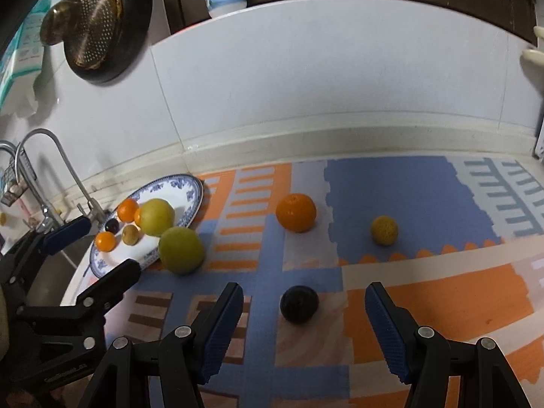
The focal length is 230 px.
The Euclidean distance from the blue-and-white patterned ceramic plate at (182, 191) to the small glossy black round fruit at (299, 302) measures 270 millimetres.
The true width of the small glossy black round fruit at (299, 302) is 29 millimetres.
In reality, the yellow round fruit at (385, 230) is 26 millimetres wide.
